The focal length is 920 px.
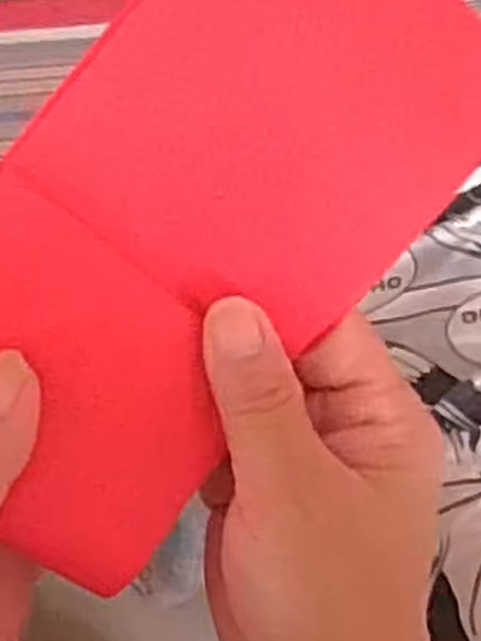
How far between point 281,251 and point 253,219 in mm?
11

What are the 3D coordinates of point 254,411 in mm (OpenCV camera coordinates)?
(3, 23, 238)

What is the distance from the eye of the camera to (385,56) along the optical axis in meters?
0.240

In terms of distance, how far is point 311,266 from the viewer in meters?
0.251

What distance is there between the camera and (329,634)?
0.235 metres

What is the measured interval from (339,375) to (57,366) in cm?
7.6

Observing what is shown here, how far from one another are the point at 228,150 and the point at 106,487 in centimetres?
9.5

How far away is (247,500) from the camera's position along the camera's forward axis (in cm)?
23.6

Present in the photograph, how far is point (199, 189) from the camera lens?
0.791 feet

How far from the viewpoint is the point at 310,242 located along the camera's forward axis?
0.250 meters

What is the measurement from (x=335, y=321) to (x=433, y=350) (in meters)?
0.249

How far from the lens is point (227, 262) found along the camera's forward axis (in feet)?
0.809

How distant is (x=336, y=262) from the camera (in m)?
0.251

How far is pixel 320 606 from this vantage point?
0.769ft

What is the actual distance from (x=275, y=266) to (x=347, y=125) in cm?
4.1

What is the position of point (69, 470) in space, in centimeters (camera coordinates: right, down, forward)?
(-4.6, 4.0, 24.3)

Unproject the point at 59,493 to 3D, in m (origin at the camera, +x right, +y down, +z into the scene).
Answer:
(-0.048, 0.046, 0.242)
